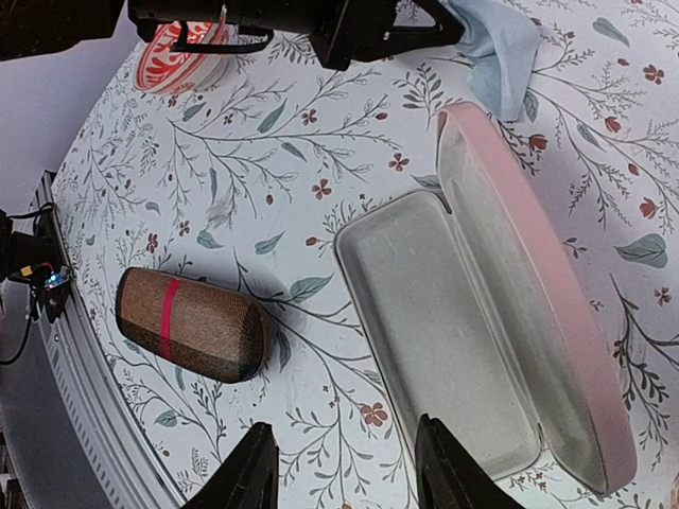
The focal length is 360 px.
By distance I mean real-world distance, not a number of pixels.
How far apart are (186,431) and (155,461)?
61 millimetres

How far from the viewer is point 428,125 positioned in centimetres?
21.8

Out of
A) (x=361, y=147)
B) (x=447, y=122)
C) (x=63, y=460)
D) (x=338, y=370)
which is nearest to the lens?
(x=447, y=122)

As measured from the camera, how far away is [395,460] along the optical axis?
18.3cm

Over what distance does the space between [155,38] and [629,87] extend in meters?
0.425

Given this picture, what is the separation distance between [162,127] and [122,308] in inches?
7.86

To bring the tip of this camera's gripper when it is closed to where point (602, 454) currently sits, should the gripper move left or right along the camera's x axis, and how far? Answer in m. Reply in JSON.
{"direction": "right", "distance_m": 0.081}

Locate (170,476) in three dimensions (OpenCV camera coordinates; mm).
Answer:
(-147, 194, 247)

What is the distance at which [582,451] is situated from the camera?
0.322ft

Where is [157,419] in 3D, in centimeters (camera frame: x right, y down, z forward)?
(-15.9, 14.5, 26.3)

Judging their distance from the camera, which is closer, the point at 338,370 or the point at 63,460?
the point at 338,370

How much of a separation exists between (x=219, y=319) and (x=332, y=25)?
6.97 inches

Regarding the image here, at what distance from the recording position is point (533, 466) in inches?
5.99

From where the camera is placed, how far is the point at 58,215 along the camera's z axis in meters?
0.428

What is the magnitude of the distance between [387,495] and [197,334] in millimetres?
152

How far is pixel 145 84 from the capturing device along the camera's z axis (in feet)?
0.959

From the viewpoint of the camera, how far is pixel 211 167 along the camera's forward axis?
29.1cm

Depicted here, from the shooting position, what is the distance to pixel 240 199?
268mm

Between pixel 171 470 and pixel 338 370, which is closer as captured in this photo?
pixel 338 370

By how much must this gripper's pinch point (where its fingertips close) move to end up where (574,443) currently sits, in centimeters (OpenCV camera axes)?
(9.0, 2.3, 1.4)

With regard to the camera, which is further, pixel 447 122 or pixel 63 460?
pixel 63 460

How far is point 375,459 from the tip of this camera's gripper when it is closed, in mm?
119

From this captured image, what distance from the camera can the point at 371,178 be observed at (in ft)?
0.742

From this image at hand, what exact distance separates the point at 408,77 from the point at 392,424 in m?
0.225

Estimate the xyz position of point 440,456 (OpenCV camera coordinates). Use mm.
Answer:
(23, 47, 73)

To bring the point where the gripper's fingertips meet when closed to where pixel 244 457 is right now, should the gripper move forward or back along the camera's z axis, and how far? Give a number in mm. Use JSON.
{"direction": "back", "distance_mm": 21}

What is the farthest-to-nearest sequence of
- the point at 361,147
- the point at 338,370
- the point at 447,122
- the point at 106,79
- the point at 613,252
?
the point at 106,79, the point at 361,147, the point at 338,370, the point at 613,252, the point at 447,122
